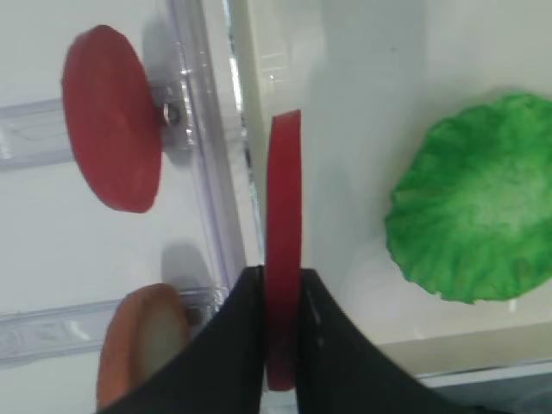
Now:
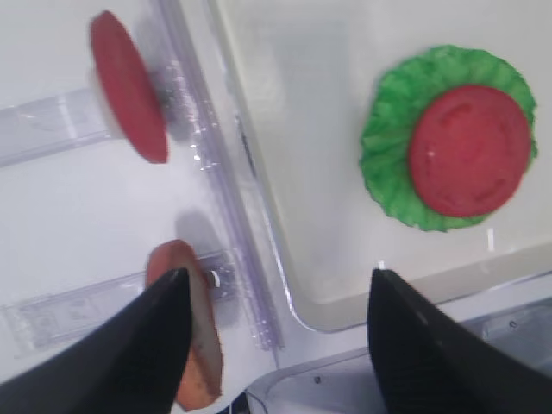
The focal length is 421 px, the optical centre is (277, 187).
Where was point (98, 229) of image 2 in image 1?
[78, 253]
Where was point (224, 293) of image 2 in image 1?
hidden
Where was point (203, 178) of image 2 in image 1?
[199, 208]
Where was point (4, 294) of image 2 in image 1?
out of view
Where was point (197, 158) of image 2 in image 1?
[195, 187]
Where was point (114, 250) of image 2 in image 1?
[94, 276]
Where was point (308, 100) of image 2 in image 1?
[332, 134]
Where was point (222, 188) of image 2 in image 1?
[220, 223]
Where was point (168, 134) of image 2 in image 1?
[165, 158]
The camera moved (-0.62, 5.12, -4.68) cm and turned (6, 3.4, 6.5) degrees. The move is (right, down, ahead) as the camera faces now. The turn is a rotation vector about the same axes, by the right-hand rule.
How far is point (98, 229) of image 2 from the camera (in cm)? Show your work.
Same point in image 1: (78, 253)
Lens distortion: small
With the camera's turn undone = (78, 253) rotated by (-6, -3.4, -6.5) degrees = (53, 327)
Parallax in y = 327 - 229 = 98 px
Pixels from centre = 327 - 187 = 140 px
Depth = (focal length * move down - pixels from centre * move ahead) / parallax = (421 * 5.12 - 140 * (-4.68)) / 98 = (2155.52 - (-655.2)) / 98 = 2810.72 / 98 = 28.7 cm
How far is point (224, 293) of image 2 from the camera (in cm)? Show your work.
Same point in image 1: hidden, so can't triangulate
Estimated depth ≈ 30.7 cm
